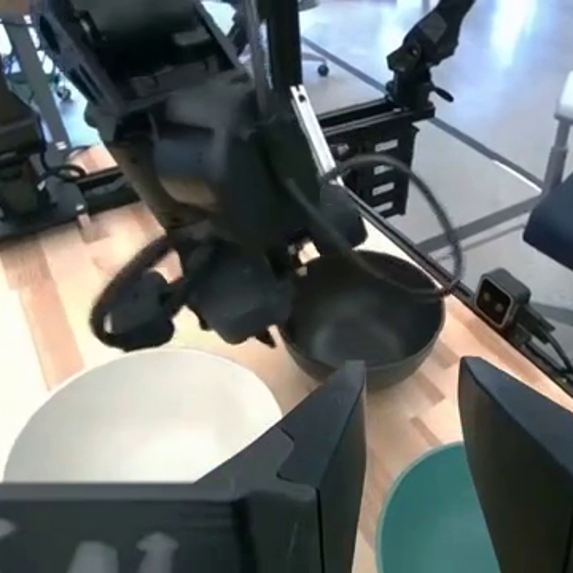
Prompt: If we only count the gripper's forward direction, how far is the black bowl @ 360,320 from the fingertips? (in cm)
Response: 37.7 cm.

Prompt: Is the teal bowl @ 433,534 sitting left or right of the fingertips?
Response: Right.

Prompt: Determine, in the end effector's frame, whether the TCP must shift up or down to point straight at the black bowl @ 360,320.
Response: Down.

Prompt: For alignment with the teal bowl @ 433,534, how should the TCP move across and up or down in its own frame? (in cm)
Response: 3.9 cm to the right, 23.1 cm down.

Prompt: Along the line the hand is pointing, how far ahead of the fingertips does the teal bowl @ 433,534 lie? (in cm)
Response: 18.8 cm.

